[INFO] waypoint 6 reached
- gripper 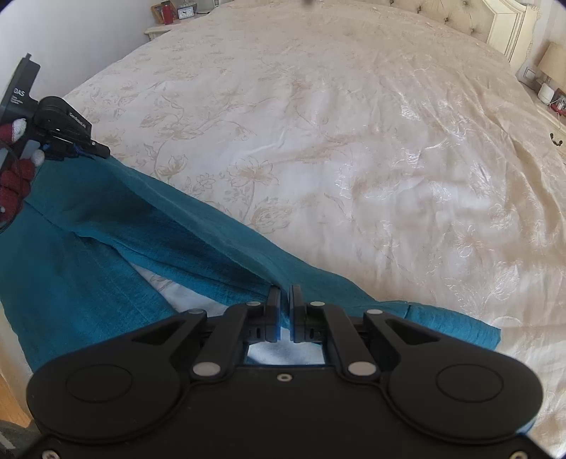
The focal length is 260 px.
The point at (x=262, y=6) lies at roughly 37.9 inches from the camera.
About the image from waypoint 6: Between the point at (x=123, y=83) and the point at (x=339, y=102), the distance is 23.3 inches.
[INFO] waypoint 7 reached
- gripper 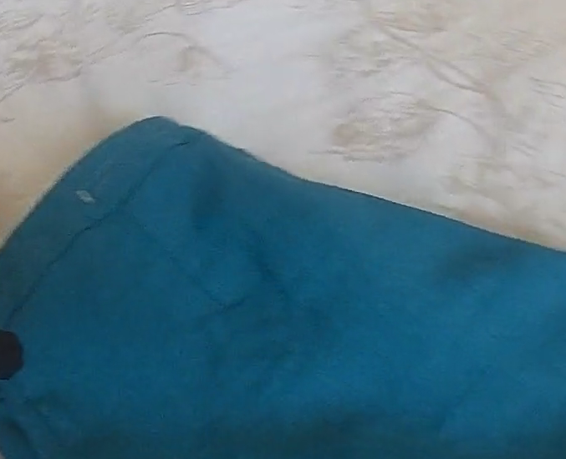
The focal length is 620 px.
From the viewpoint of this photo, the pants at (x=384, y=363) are 8.7 inches away.
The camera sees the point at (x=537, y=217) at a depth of 10.6 inches.
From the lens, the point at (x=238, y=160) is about 11.0 inches away.
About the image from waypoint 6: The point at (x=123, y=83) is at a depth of 22.0 inches.
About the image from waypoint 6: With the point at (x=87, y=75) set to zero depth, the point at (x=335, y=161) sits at -25.4 inches.
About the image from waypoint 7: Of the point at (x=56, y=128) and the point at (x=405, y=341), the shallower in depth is the point at (x=405, y=341).
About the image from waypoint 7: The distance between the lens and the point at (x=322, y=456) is 8.2 inches.
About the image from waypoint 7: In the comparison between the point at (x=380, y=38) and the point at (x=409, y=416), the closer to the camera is the point at (x=409, y=416).
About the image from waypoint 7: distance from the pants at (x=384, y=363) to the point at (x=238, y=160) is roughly 4.5 inches
